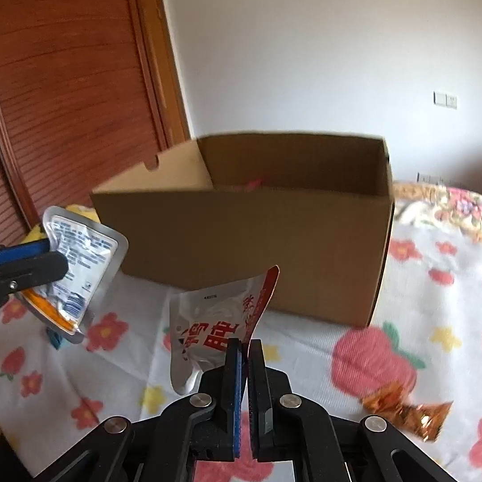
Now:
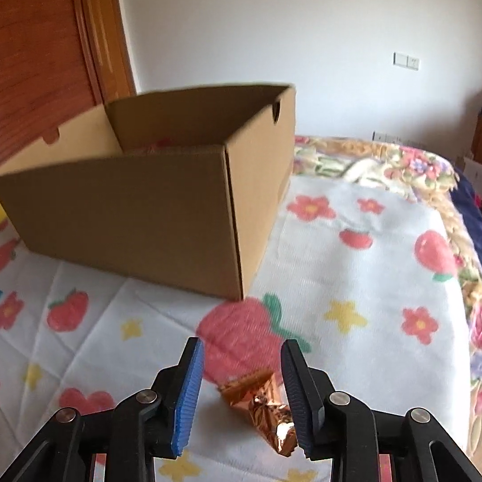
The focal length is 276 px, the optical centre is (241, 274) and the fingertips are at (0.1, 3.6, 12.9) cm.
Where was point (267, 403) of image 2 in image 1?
[411, 405]
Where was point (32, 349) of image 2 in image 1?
[148, 372]
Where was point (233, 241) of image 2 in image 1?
[376, 277]
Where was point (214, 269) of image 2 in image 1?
[345, 300]
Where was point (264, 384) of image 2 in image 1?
[400, 393]
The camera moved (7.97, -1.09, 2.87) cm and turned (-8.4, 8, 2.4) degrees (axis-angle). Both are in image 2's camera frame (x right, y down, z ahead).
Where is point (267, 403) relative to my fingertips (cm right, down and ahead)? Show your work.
Match in image 1: (411, 405)
Lens distortion: too large to triangulate
Depth ~ 14.0 cm
Right of the camera ~ 1.5 cm
Down from the camera ~ 7.1 cm
Offset = (right, down, depth) - fingertips = (1.5, 7.1, 14.0) - (0.1, 3.6, 12.9) = (1.4, 3.5, 1.1) cm
If I closed now, would that point be between the fingertips? no
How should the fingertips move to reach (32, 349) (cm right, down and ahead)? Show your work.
Match in image 1: (148, 372)
Lens distortion: too large to triangulate
Depth ~ 18.9 cm
Right of the camera ~ -18.9 cm
Down from the camera ~ 6.8 cm
Offset = (right, down, depth) - fingertips = (-18.9, 6.8, 18.9) - (0.1, 3.6, 12.9) = (-19.0, 3.2, 6.0) cm
If I closed now, would that point be between the fingertips? no
